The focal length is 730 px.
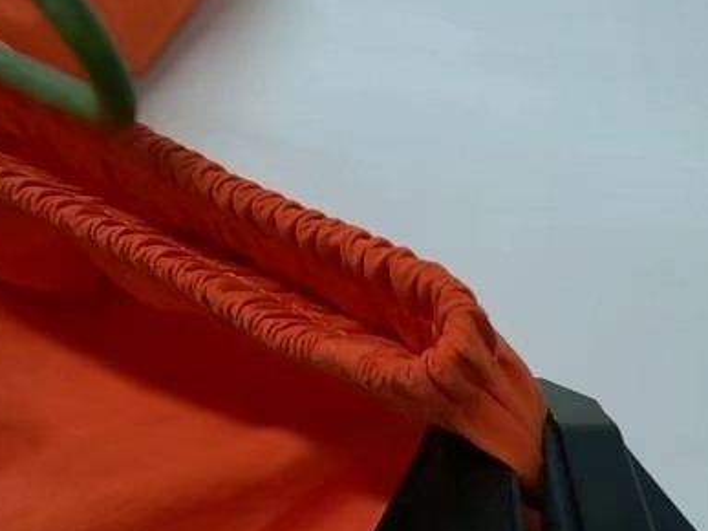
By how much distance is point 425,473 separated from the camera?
6.8cm

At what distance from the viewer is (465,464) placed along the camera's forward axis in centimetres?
6.8

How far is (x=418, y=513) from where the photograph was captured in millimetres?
64

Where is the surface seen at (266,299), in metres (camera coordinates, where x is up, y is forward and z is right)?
(-0.004, 0.090, -0.010)

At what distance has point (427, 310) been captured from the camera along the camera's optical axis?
0.08m

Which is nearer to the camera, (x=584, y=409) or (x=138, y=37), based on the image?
(x=584, y=409)

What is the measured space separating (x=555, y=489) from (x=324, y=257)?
3.7cm

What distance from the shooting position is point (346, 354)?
7.7 cm

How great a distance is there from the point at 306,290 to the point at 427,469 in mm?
30

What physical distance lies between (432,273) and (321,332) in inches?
0.58

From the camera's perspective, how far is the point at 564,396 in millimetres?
75

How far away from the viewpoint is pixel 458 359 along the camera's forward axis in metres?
0.07

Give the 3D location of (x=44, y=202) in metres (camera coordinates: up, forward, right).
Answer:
(0.008, 0.106, -0.042)

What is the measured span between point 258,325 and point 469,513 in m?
0.04

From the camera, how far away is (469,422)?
0.07 metres

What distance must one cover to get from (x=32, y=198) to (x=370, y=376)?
0.198 ft

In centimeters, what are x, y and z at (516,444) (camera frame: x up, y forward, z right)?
(-1.8, 6.9, 1.6)

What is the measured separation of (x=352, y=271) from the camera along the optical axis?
3.22 inches

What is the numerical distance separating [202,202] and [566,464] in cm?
5.6
